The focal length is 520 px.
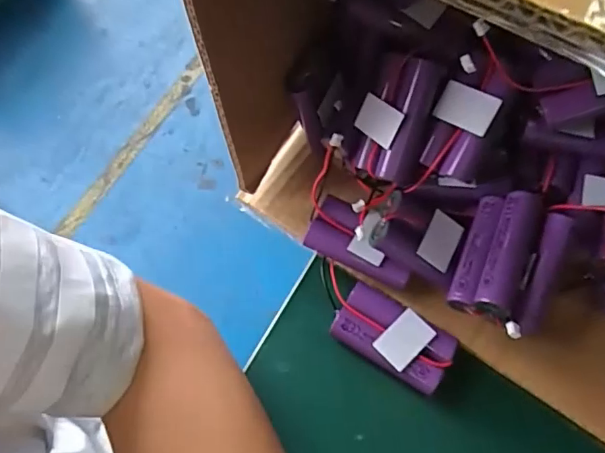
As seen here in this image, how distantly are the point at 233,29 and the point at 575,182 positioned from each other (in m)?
0.245

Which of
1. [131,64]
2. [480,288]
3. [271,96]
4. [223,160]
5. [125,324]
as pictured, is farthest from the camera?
[131,64]

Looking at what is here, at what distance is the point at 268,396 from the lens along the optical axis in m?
0.300

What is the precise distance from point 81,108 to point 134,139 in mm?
213

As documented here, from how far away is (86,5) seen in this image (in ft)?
4.693

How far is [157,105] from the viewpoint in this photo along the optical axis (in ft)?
4.159

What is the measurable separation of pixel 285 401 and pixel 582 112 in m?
0.223

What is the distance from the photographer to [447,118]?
27.4cm

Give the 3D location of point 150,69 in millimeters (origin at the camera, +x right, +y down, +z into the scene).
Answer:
(-387, -400, 1314)

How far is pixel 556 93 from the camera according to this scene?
26.3cm

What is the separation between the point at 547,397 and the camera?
0.930 ft

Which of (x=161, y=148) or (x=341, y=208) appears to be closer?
(x=341, y=208)

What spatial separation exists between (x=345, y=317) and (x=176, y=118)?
41.88 inches

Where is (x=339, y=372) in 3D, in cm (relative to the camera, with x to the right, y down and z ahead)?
(2.2, 8.5, 30.1)

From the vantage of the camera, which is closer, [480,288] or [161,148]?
[480,288]

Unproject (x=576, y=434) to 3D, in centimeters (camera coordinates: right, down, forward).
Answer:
(14.7, 11.2, 27.7)

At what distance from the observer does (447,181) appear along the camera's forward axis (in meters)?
0.286

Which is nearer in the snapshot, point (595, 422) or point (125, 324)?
point (125, 324)

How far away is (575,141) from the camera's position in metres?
0.283

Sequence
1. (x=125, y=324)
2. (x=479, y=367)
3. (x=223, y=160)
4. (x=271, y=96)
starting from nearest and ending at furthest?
(x=125, y=324)
(x=479, y=367)
(x=271, y=96)
(x=223, y=160)

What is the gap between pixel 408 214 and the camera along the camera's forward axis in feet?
0.925

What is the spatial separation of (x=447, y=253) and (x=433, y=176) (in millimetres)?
43

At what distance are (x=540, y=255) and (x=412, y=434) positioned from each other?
12.3cm
